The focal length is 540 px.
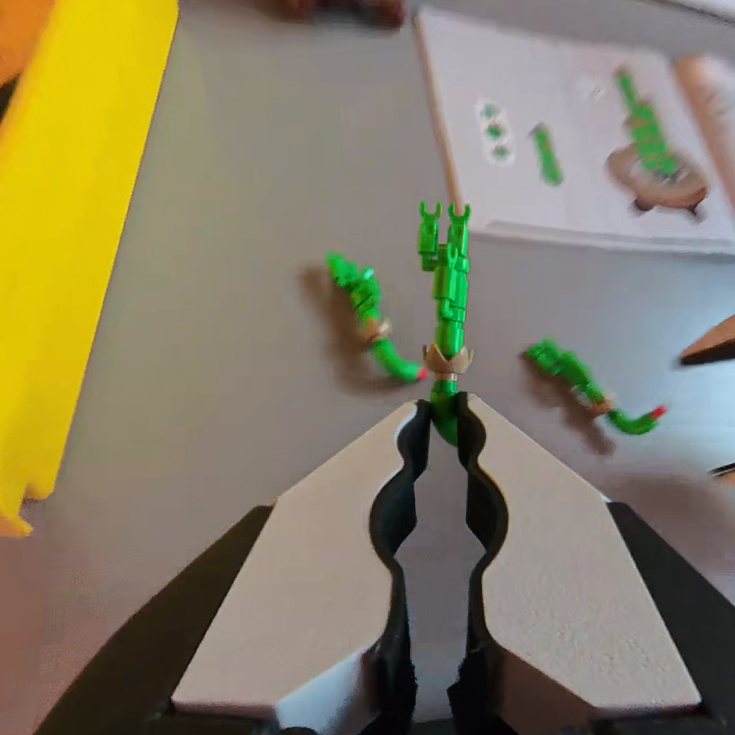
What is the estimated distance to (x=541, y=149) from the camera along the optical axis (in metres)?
0.338

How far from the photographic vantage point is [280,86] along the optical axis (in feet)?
1.062

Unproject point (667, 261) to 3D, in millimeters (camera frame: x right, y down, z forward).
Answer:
(183, -61, 312)

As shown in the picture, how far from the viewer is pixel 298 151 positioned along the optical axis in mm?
302

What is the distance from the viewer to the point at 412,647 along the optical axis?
185 millimetres

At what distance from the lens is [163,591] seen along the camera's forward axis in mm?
81

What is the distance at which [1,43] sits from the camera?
0.973 feet

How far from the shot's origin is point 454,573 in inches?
7.91

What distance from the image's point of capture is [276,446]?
0.718ft

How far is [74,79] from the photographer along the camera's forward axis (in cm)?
17.8
